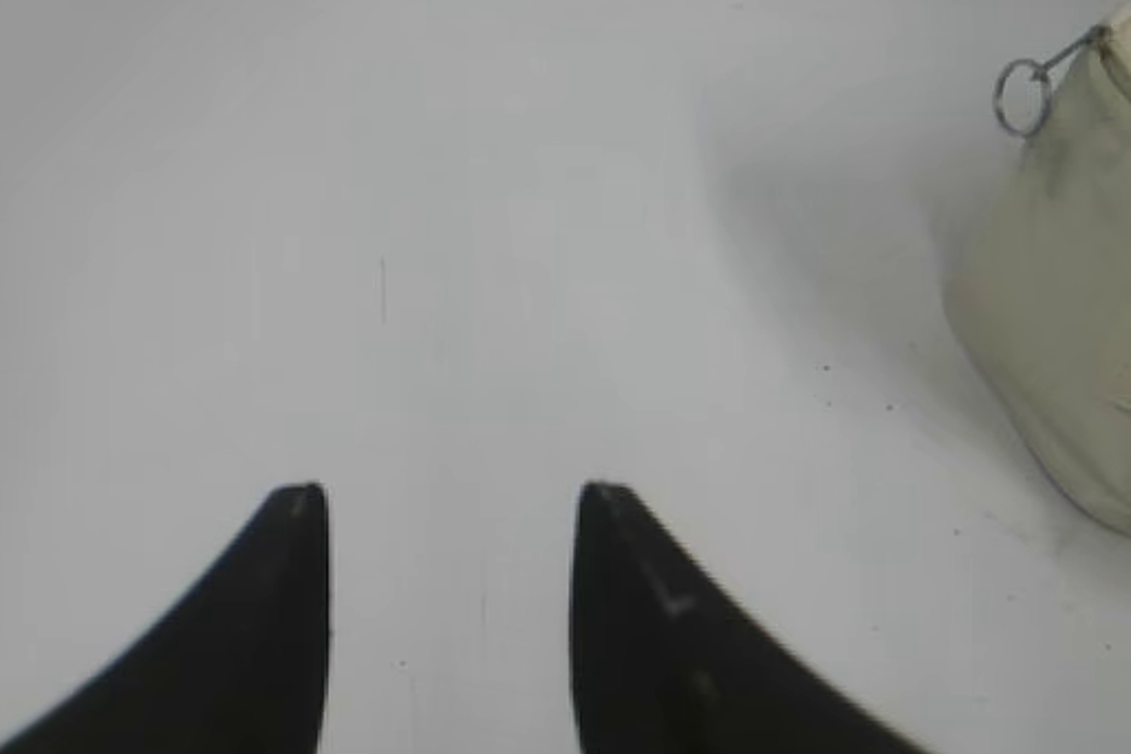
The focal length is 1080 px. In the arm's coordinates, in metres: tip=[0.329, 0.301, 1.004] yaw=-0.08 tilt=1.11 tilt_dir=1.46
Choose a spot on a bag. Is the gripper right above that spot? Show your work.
Bag: pixel (1039, 289)
Going straight down, the gripper lands: below the picture
Error right in the picture ≈ 0.244 m
Error up in the picture ≈ 0.225 m
Picture right, in the arm's axes = (cos(yaw), sin(yaw)) = (cos(-0.08), sin(-0.08)) = (0.997, -0.080)
Picture up, in the arm's axes = (-sin(yaw), cos(yaw)) = (0.080, 0.997)
Move = error right × picture right + error up × picture up = 0.244 × (0.997, -0.080) + 0.225 × (0.080, 0.997) = (0.261, 0.205) m
Goal = tip + move = (0.329, 0.301) + (0.261, 0.205) = (0.590, 0.506) m
Length of the move = √(0.261² + 0.205²) = 0.332 m
Lined up (within 0.02 m)? 0.332 ≥ 0.02, so no
